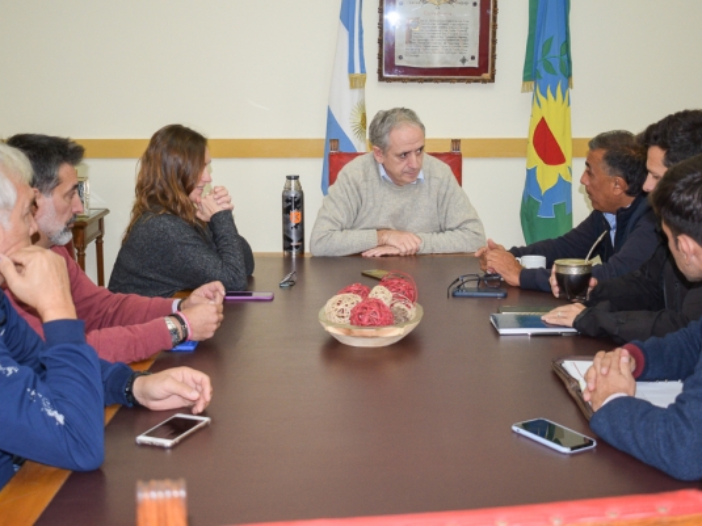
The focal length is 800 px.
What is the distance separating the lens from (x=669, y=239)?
153 cm

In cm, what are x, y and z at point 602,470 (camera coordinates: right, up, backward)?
(37, -31, -118)

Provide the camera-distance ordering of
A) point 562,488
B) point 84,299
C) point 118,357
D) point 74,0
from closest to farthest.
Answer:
1. point 562,488
2. point 118,357
3. point 84,299
4. point 74,0

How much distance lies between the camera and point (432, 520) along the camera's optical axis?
703 mm

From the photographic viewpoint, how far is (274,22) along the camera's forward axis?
4292mm

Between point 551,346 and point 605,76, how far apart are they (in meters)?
3.09

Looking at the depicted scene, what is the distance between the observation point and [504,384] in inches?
60.9

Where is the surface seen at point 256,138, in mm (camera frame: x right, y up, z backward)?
(-522, 688, -4392)

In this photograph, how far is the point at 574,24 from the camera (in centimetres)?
441

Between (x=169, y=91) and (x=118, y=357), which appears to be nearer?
(x=118, y=357)

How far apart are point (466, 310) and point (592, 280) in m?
0.38

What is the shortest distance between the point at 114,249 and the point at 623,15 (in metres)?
3.14

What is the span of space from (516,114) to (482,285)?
227 cm

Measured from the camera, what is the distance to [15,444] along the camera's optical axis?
3.82 ft

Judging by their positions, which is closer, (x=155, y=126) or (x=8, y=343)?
(x=8, y=343)

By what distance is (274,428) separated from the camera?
1.33 m

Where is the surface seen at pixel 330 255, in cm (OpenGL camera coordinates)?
(-8, 3, -299)

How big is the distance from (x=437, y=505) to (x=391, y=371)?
22.4 inches

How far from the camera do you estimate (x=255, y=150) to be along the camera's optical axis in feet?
14.4

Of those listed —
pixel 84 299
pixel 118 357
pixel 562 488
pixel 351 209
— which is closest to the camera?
pixel 562 488

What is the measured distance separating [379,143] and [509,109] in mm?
1407

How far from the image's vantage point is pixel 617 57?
4463 mm

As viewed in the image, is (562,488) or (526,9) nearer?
(562,488)
